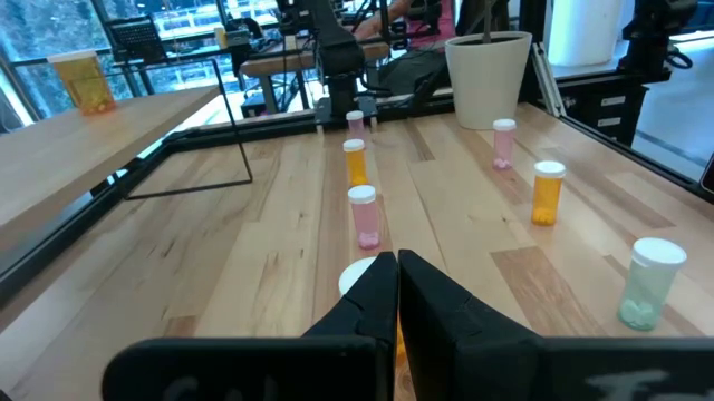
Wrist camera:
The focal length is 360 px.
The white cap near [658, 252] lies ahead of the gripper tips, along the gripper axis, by 10.4 centimeters.
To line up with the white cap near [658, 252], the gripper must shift right.
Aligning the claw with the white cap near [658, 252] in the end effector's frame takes 17.6 centimeters to the right and 4.9 centimeters down.
